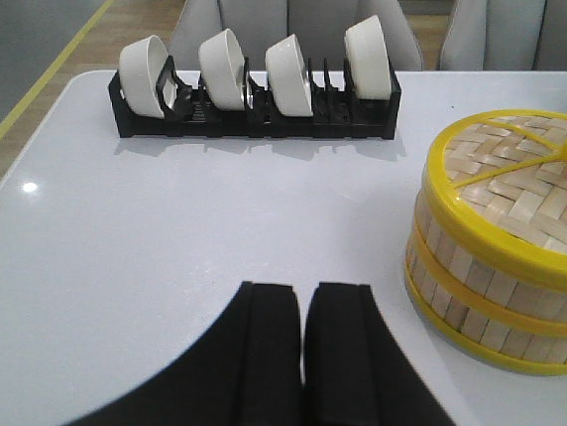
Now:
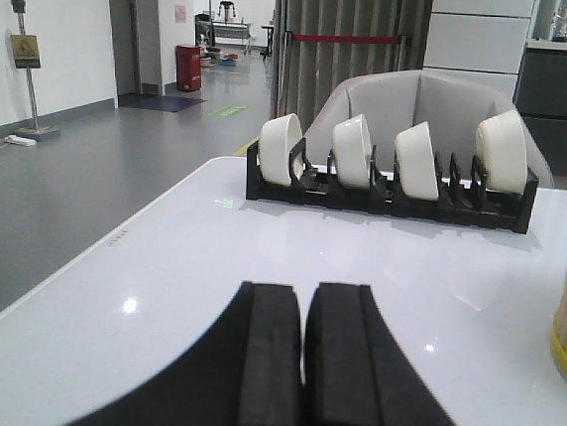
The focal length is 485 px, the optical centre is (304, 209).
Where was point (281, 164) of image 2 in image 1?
[148, 96]
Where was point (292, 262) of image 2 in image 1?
[178, 217]
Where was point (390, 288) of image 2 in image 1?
[272, 232]
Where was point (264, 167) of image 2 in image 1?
[130, 100]
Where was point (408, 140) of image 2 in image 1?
[278, 60]
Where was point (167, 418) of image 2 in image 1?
on the gripper
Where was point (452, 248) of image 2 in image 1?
[328, 170]
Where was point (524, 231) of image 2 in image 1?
[392, 137]
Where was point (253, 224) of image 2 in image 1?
[132, 173]
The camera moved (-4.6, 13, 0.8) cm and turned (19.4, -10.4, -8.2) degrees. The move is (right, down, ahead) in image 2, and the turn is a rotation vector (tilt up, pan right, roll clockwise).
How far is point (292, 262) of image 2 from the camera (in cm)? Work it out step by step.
Match in image 1: (178, 217)
Lens distortion: small
Without the rotation = (178, 217) rotated by (-19.4, 10.4, 8.2) degrees = (253, 373)
Parallax in y = 373 - 262 = 111 px
Pixels from centre = 373 - 209 = 164 px
Depth = (focal length · move down - pixels from centre · move ahead) / parallax = (485 · 13 - 164 · 0.8) / 111 = (6305 - 131.2) / 111 = 6173.8 / 111 = 55.6 cm
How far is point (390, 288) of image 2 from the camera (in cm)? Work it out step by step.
Match in image 1: (272, 232)
Lens distortion: small
Without the rotation = (272, 232) rotated by (-19.4, 10.4, 8.2) degrees = (346, 408)
Parallax in y = 408 - 288 = 120 px
Pixels from centre = 408 - 209 = 199 px
Depth = (focal length · move down - pixels from centre · move ahead) / parallax = (485 · 13 - 199 · 0.8) / 120 = (6305 - 159.2) / 120 = 6145.8 / 120 = 51.2 cm
